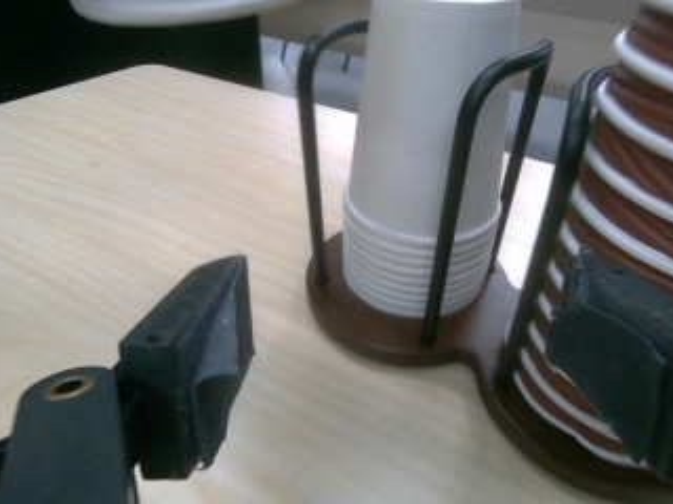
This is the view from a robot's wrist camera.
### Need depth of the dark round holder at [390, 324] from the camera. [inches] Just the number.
8.5

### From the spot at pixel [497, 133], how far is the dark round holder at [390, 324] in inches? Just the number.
3.8

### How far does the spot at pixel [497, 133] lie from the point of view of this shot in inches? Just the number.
6.9

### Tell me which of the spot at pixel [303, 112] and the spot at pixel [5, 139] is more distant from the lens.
spot at pixel [5, 139]

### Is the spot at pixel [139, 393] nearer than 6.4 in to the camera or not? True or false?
True.

